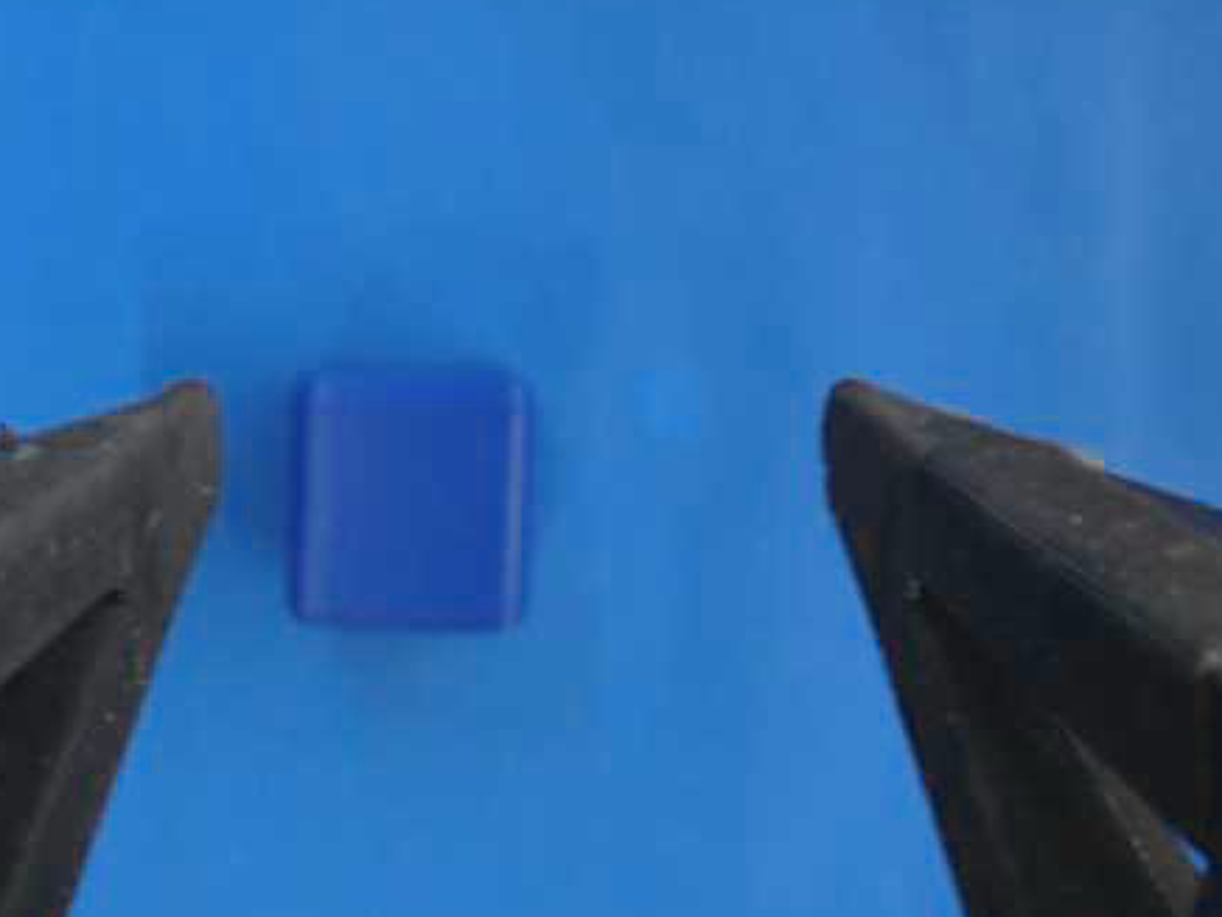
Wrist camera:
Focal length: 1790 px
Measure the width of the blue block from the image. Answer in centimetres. The blue block is roughly 3.8 cm across.
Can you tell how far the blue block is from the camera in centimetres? Along the camera's viewing axis, the blue block is 28.9 cm out.
